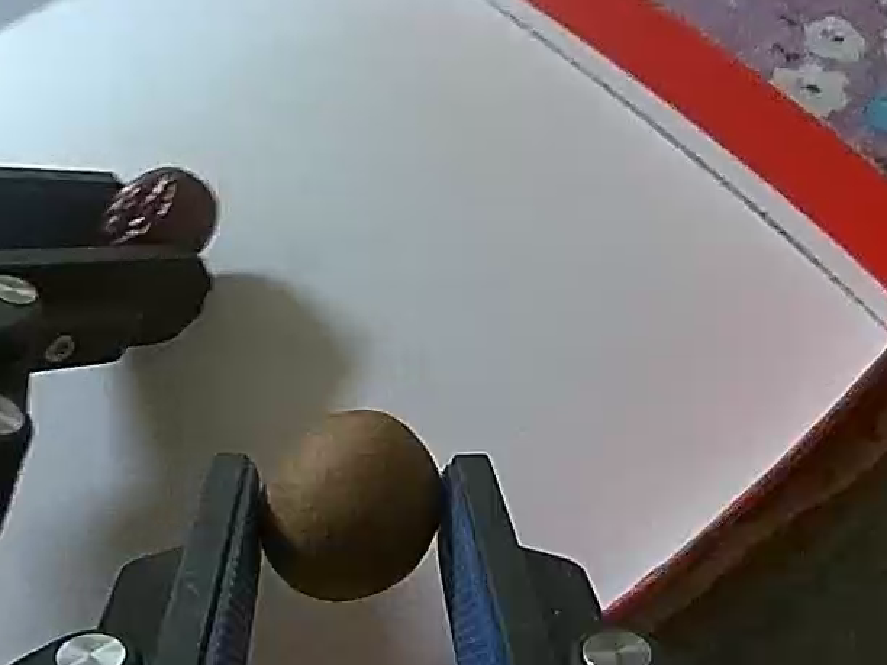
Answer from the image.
gripper opening for the round brown fruit at [352, 500] - 0.025 metres.
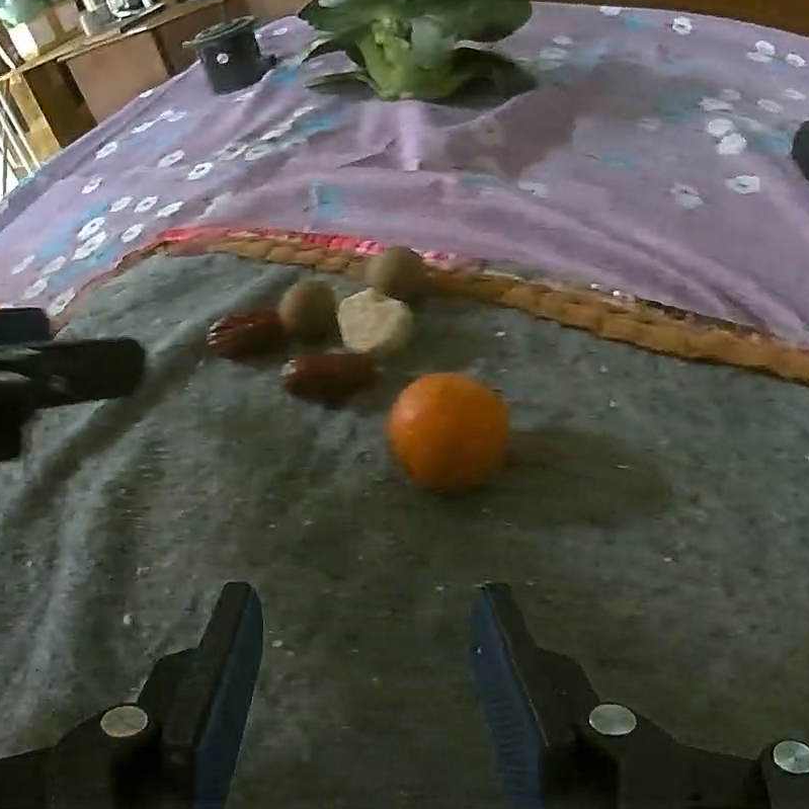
gripper opening for the orange at [449, 421] - 0.033 metres.
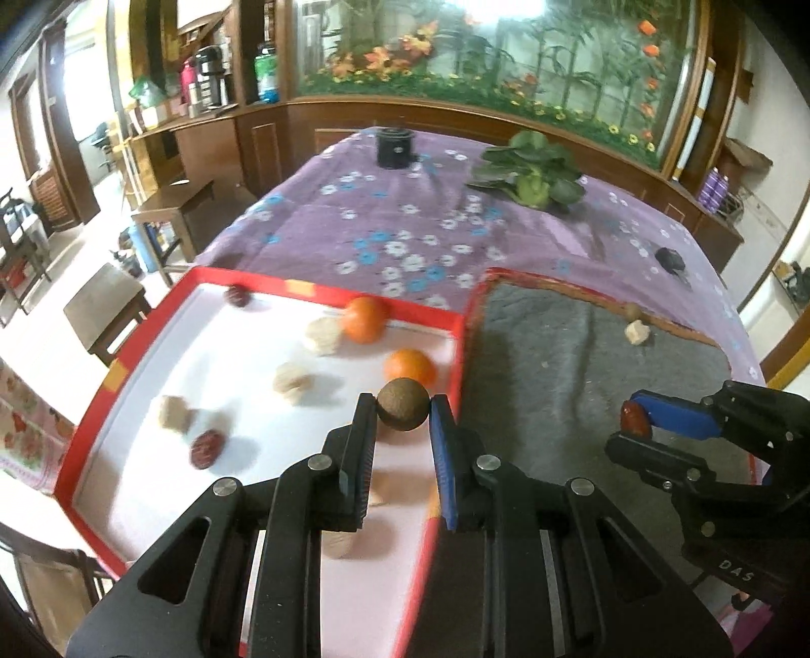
gripper opening for the brown ball fruit at [403, 401] - 0.020 metres.
